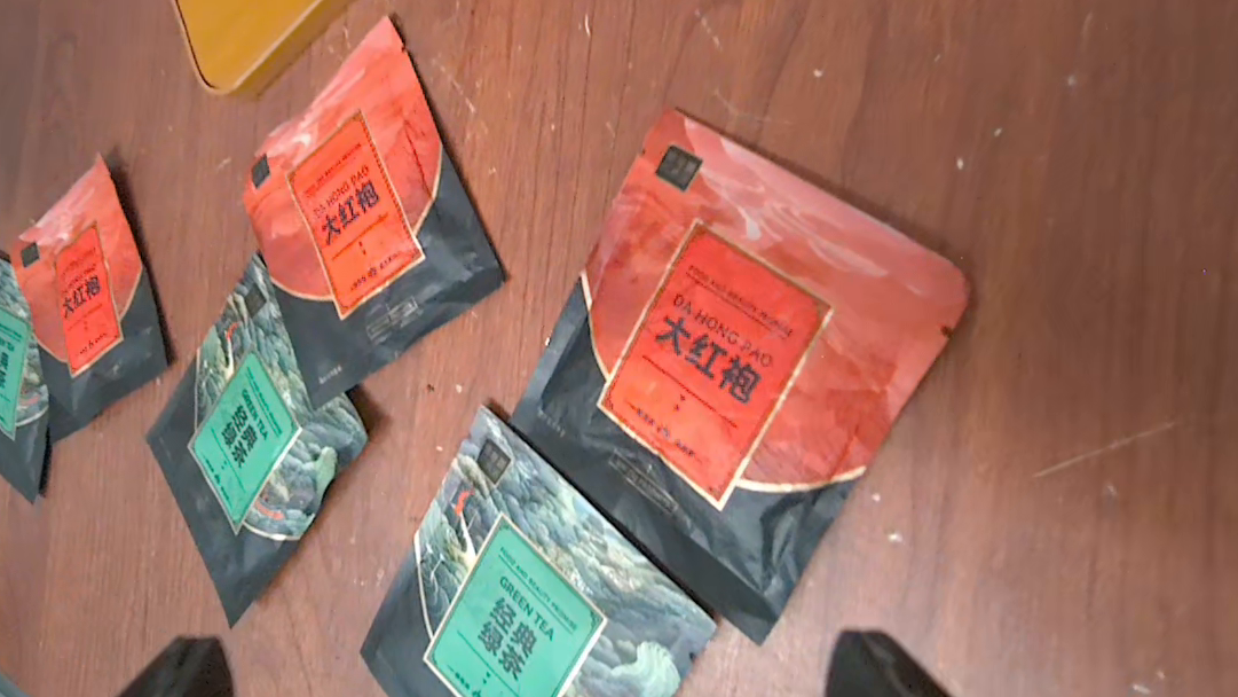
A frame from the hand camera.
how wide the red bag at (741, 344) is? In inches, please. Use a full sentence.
The true width of the red bag at (741, 344) is 3.1 in.

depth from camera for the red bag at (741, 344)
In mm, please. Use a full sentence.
The estimated depth of the red bag at (741, 344) from the camera is 181 mm.

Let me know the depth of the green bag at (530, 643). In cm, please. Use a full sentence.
In camera coordinates, the green bag at (530, 643) has a depth of 20.9 cm.

